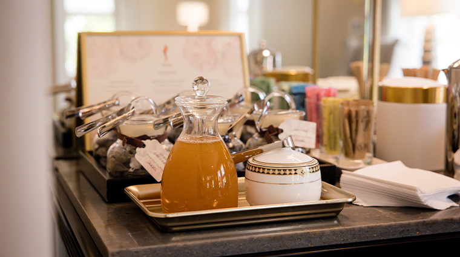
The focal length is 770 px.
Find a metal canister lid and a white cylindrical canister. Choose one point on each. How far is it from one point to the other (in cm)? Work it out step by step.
Metal canister lid: at (412, 91), depth ≈ 147.0 cm
White cylindrical canister: at (411, 123), depth ≈ 147.0 cm
Offset across the image ≈ 6.2 cm
Depth offset = 147.0 - 147.0 = 0.0 cm
Total distance = √(offset across the image² + depth offset²) = √(6.2² + 0.0²) = 6.2 cm
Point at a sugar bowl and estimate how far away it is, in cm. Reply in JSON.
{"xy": [282, 177], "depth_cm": 108.9}
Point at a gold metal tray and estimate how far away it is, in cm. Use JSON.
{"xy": [237, 213], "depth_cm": 106.3}
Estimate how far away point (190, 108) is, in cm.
106.2
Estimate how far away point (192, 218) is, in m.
1.046
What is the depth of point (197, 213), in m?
1.043
